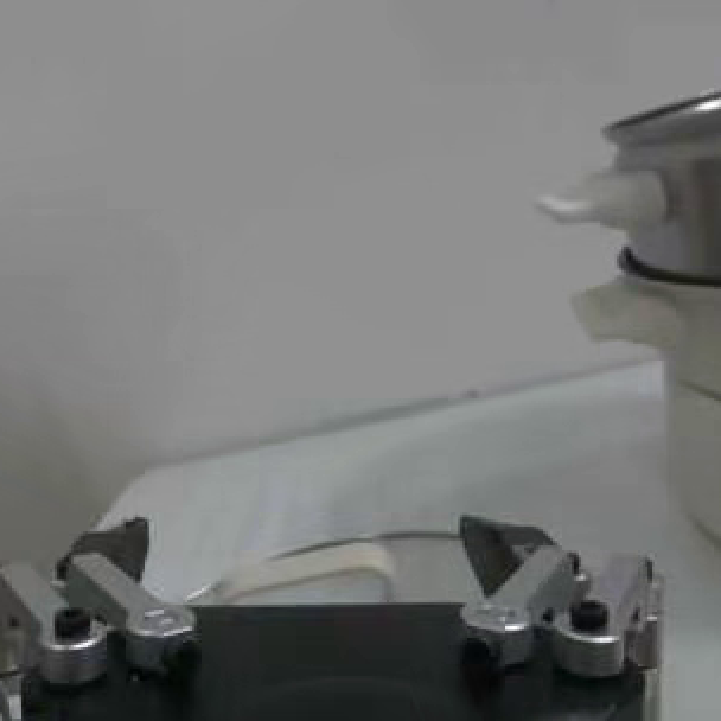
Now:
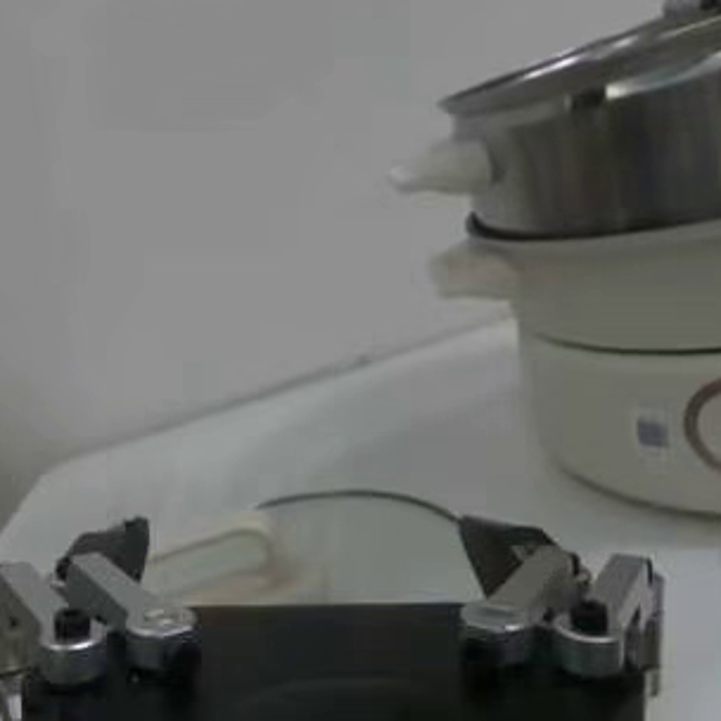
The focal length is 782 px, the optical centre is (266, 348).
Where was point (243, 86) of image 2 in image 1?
[370, 103]
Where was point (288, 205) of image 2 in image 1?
[406, 227]
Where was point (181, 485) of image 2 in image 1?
[276, 507]
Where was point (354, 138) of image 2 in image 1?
[482, 163]
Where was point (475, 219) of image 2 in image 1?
[629, 255]
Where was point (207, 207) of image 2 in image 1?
[322, 224]
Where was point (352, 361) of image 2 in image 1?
[459, 395]
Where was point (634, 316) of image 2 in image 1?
out of view
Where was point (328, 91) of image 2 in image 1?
[459, 113]
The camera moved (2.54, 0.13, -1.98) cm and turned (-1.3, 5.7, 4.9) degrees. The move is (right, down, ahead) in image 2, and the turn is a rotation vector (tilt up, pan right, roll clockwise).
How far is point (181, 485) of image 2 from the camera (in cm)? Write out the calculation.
Same point in image 1: (276, 507)
Lens distortion: small
Corrected for the turn = (276, 507) rotated by (1.3, -5.7, -4.9) degrees = (211, 491)
Disparity in x = 211 - 181 = 30 px
Pixels from centre = 211 - 266 = -55 px
Depth = (focal length · move right - pixels from centre · move ahead) / disparity = (782 · 2.54 - (-55) · (-1.98)) / 30 = (1986.28 - 108.9) / 30 = 1877.38 / 30 = 62.6 cm
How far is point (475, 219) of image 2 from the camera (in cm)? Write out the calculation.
Same point in image 1: (629, 255)
Lens distortion: small
Corrected for the turn = (629, 255) rotated by (1.3, -5.7, -4.9) degrees = (530, 215)
Disparity in x = 530 - 475 = 55 px
Pixels from centre = 530 - 266 = 264 px
Depth = (focal length · move right - pixels from centre · move ahead) / disparity = (782 · 2.54 - 264 · (-1.98)) / 55 = (1986.28 - (-522.72)) / 55 = 2509 / 55 = 45.6 cm
